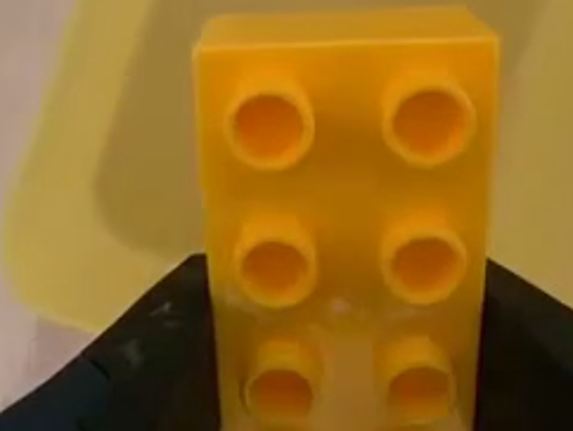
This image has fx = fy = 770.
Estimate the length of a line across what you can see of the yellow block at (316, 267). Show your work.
True span ≈ 3.0 cm
Opposite edges: (209, 267), (484, 267)
Span in the image = 484 - 209 = 275 px
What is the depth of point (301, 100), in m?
0.073
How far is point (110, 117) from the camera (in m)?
0.218
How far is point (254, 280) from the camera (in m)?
0.081
